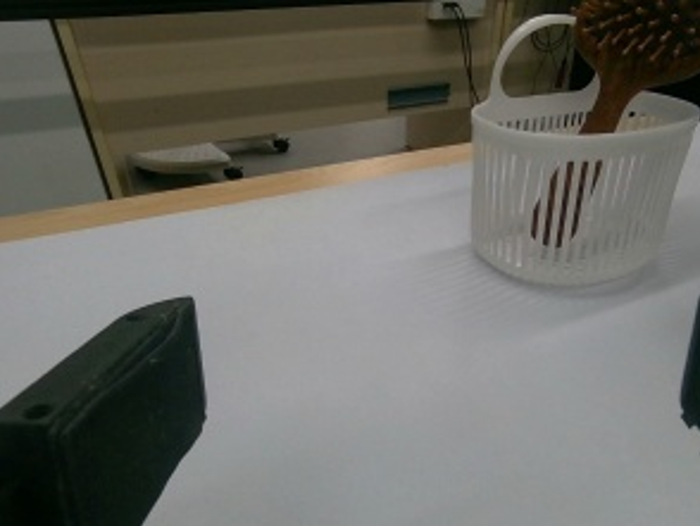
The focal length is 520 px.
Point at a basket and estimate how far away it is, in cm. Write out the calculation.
Position in the image: (572, 191)
Edges: (473, 125), (675, 188)
Size in pixels = √((675 - 473)² + (188 - 125)²) = 212 px
Real size ≈ 12.0 cm
Distance = focal length · real size / size in pixels = 520 · 12.0 / 212 = 29.4 cm
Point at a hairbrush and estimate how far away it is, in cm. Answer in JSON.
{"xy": [651, 41], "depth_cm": 28.3}
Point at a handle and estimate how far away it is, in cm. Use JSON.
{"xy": [520, 32], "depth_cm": 31.5}
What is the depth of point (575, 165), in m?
0.27
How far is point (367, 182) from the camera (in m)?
0.45
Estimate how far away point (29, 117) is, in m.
1.15
